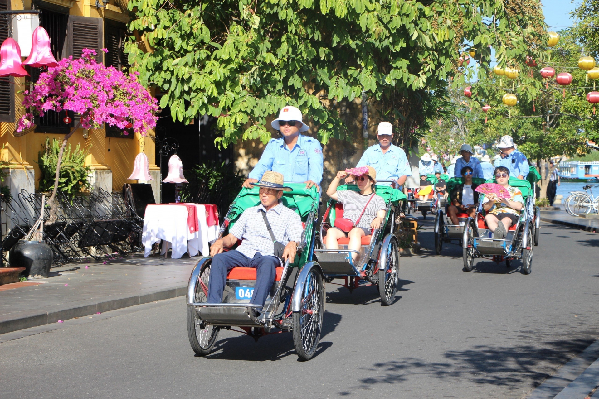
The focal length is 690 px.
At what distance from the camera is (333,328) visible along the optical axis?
743 centimetres

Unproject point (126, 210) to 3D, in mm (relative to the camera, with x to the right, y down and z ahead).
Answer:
(-3466, 222, 13867)

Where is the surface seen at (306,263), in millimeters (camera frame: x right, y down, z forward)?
(63, 602, 6535)

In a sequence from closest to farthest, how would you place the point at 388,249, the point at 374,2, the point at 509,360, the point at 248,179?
1. the point at 509,360
2. the point at 248,179
3. the point at 388,249
4. the point at 374,2

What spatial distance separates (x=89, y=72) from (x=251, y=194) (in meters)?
4.32

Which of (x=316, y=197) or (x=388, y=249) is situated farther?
(x=388, y=249)

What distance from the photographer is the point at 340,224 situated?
29.4ft

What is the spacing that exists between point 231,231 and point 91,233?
593 cm

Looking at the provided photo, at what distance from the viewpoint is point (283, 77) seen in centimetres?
1272

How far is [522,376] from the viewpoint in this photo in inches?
220

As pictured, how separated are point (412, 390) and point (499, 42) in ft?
31.1

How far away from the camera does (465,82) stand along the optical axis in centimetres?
1245

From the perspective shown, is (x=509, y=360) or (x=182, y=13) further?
(x=182, y=13)

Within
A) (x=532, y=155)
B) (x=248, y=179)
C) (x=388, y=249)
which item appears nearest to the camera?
(x=248, y=179)

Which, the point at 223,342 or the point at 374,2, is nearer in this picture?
the point at 223,342

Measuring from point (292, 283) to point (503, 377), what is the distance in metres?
1.94

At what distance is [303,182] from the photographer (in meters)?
7.53

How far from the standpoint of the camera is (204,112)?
12.7 m

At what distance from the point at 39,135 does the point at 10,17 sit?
2.15m

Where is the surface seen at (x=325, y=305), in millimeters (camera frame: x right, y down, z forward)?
(321, 1321, 8633)

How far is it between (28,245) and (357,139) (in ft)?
31.2

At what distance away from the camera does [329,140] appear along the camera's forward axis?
56.6 feet

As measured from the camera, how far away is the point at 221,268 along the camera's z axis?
19.9 ft
